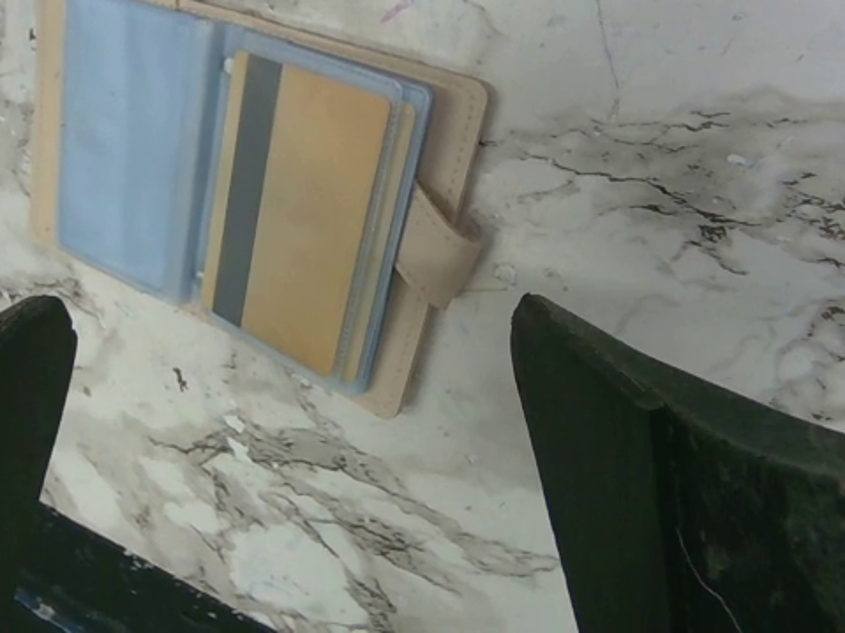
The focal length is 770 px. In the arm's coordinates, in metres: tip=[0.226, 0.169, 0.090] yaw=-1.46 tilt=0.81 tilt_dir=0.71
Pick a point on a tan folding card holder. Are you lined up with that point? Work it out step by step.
Tan folding card holder: pixel (438, 245)
Where the gripper would land if it went straight down: (422, 236)
Offset right in the image ≈ 0.004 m
Offset up in the image ≈ -0.002 m
Image right, in the arm's axes = (cos(yaw), sin(yaw)) = (cos(-1.46), sin(-1.46)) = (0.111, -0.994)
Image up, in the arm's axes = (-sin(yaw), cos(yaw)) = (0.994, 0.111)
Move = offset right × image right + offset up × image up = 0.004 × (0.111, -0.994) + (-0.002) × (0.994, 0.111) = (-0.002, -0.004) m
New position = tip + move = (0.226, 0.169) + (-0.002, -0.004) = (0.224, 0.165) m
Length of the move = √((-0.002)² + (-0.004)²) = 0.004 m
Lined up (within 0.02 m)? 0.004 < 0.02, so yes
